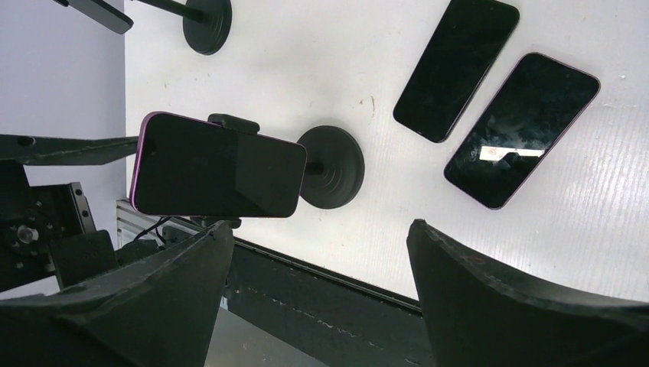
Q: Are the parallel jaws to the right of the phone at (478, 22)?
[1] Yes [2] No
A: 2
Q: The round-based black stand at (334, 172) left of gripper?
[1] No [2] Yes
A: 1
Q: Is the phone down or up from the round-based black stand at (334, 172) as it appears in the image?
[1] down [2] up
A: 2
